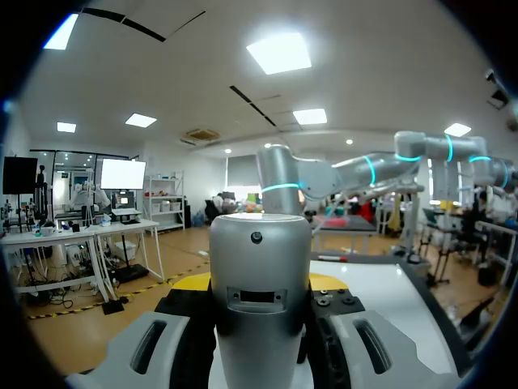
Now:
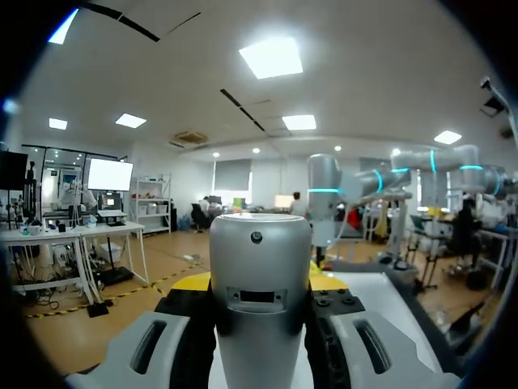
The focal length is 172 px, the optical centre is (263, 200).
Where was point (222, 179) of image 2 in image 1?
[235, 175]
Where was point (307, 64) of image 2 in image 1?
[315, 59]
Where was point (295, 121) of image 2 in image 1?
[305, 115]
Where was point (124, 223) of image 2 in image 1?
[138, 220]
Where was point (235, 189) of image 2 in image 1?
[248, 184]
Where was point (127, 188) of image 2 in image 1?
[140, 186]
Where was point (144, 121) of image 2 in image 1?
[154, 120]
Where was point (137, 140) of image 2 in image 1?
[148, 139]
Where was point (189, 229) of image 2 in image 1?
[203, 225]
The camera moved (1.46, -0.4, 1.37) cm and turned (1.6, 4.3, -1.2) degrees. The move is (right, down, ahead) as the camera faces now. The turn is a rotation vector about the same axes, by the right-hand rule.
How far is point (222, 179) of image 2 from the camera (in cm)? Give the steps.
Match in image 1: (235, 175)
Lens distortion: small
With the camera's turn undone = (235, 175) rotated by (-1.6, -4.3, 1.2) degrees = (222, 179)
Disparity in x = 222 - 222 = 0 px, too small to triangulate
Estimated depth ≈ 555.6 cm
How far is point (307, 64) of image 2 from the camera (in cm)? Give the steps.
Match in image 1: (315, 59)
Lens distortion: too large to triangulate
Estimated depth ≈ 150.1 cm
